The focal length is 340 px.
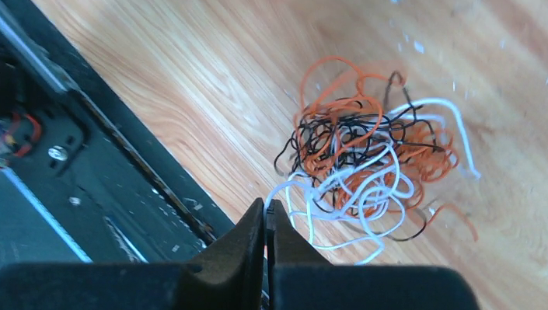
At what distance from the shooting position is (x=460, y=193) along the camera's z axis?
0.25m

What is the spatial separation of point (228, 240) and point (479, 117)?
0.732ft

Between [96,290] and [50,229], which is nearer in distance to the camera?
[96,290]

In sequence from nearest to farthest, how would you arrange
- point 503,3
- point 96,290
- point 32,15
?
point 96,290 < point 503,3 < point 32,15

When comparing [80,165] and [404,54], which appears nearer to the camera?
[404,54]

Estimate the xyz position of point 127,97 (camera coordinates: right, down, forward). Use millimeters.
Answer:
(-136, -54, 316)

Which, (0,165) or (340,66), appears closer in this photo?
(340,66)

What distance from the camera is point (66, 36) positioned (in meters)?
0.32

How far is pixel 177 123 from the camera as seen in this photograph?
0.31m

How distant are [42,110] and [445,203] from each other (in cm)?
38.2

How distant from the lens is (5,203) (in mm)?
377

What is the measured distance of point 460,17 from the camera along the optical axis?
0.763ft

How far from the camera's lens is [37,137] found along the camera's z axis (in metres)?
0.34

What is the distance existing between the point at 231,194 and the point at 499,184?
0.21m

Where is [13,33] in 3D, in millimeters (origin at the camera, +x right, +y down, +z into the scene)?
(-264, -123, 346)

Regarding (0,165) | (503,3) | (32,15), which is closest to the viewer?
(503,3)

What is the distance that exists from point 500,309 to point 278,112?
23.7 centimetres

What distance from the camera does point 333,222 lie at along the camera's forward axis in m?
0.28

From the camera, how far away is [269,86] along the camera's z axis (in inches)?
10.94

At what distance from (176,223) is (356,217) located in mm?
172

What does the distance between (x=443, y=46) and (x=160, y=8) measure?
23.2 cm

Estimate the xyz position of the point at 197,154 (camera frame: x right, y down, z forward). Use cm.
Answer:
(-6.9, -0.1, 30.6)

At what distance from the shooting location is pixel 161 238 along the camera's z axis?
1.088ft
